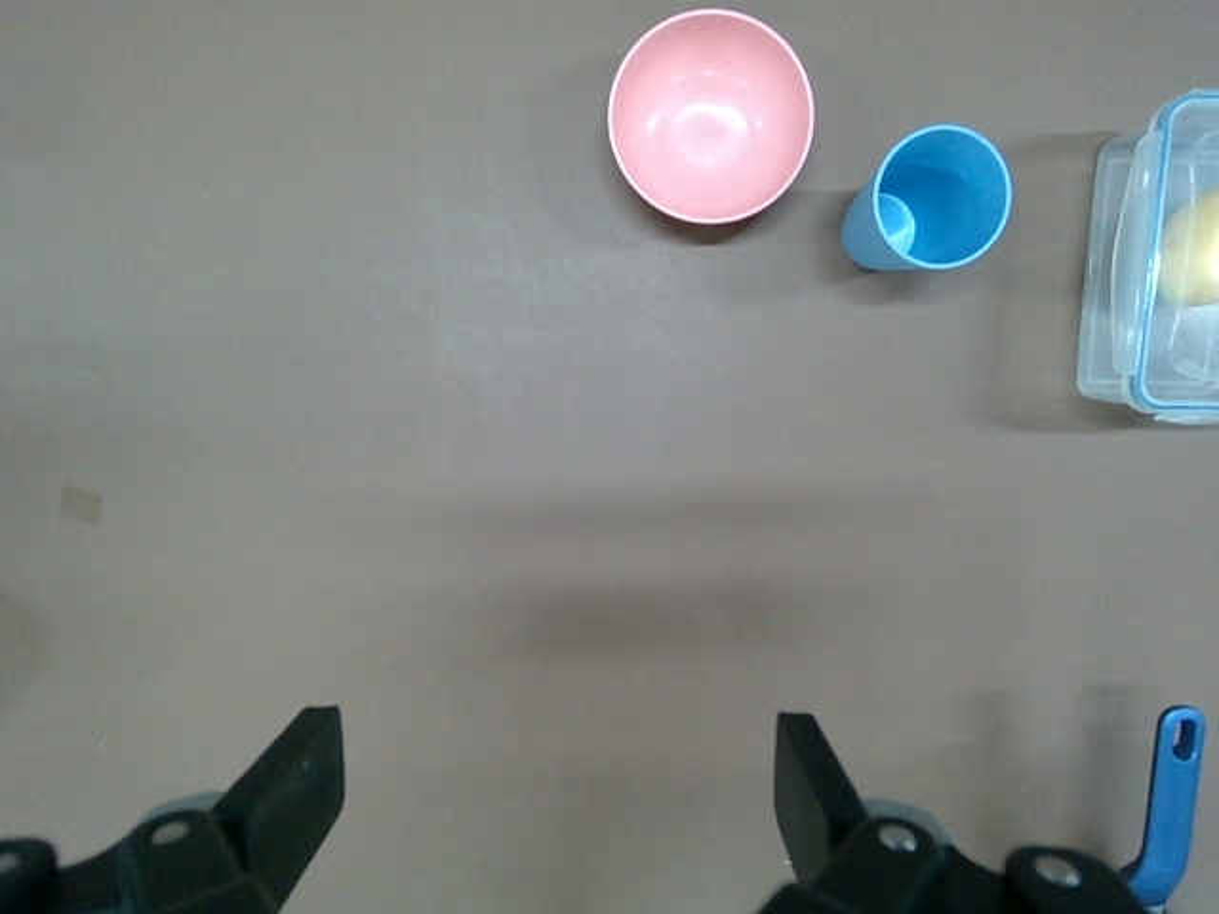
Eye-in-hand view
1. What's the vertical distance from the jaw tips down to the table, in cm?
40.2 centimetres
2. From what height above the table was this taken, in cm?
55.8 centimetres
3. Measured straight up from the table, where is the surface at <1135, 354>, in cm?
7.3 centimetres
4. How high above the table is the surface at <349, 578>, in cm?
0.0 centimetres
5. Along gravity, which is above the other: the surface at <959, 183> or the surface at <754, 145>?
the surface at <959, 183>
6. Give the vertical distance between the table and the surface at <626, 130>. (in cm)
3.5 centimetres
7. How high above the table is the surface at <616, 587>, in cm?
0.0 centimetres
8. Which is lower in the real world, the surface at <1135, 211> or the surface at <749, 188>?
the surface at <749, 188>
